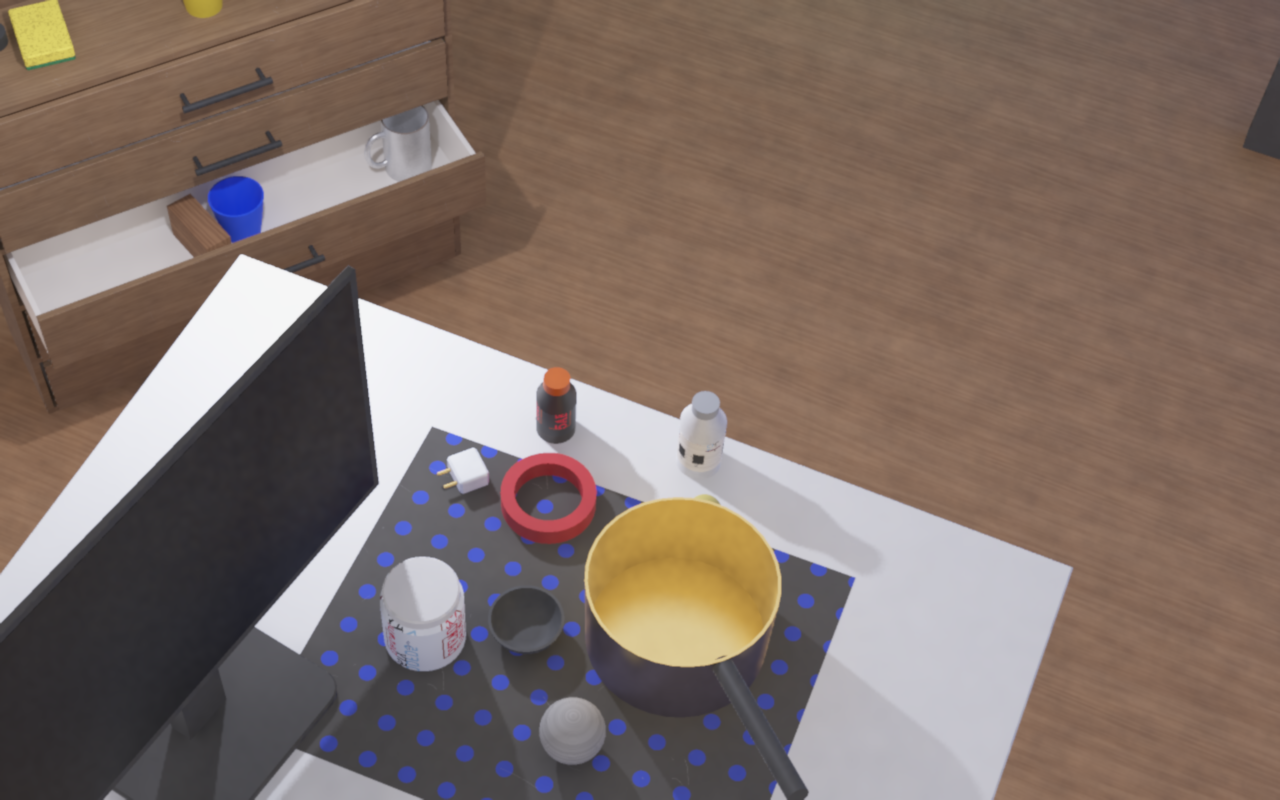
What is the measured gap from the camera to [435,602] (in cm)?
190.6

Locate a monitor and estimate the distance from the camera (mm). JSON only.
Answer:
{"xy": [196, 591], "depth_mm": 1735}

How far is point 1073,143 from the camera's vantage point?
3665 millimetres

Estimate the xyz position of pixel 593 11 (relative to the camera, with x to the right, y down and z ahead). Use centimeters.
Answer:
(-9.4, -78.5, 382.2)

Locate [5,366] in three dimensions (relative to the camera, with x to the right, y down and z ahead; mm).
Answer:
(-1082, -57, 3226)

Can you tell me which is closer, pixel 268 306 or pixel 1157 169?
pixel 268 306

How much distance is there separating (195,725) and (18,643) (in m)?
0.416

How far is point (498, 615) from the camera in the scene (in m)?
2.000

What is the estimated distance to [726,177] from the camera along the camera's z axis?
3.568 meters

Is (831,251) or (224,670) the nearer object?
(224,670)

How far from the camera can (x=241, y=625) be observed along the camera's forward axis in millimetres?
1855

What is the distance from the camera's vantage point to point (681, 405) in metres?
3.245

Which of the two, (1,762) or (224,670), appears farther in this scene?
(224,670)

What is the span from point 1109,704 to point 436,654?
1.388 metres

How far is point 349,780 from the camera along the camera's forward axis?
189.5 centimetres

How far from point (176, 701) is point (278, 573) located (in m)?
0.159

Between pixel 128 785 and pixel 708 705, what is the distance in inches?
23.01

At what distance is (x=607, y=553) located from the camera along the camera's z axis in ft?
6.525
